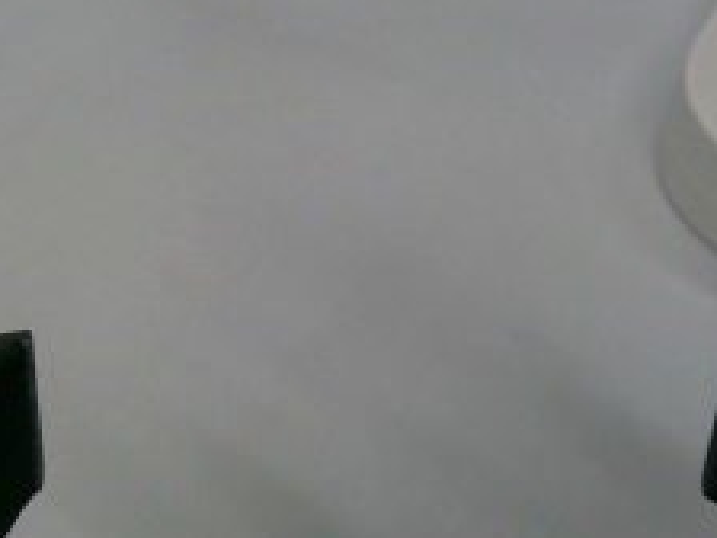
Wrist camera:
camera-to-spot at x=152, y=286 minus camera-to-spot at x=404, y=379, in millimeters?
=> 28 mm.
Estimate depth: the spot at x=526, y=328. (Unit: millimeters)
=> 188 mm.
which is nearer, the spot at x=545, y=123 or the spot at x=270, y=24
=> The spot at x=545, y=123.
What's the camera depth reading for the spot at x=360, y=187, in millimeters?
=> 225 mm.
Find the distance between the spot at x=283, y=244 and the camera. (Unit: millimeters)
=> 214 mm.
